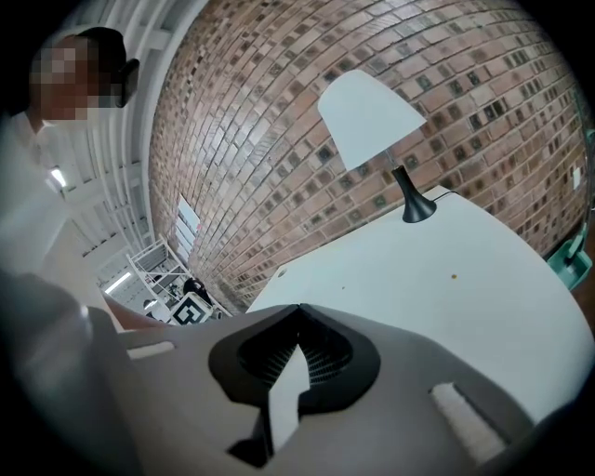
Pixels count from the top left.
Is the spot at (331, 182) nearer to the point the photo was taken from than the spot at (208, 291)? yes
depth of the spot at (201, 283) 120.3 cm
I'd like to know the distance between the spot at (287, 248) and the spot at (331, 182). 39.6 cm
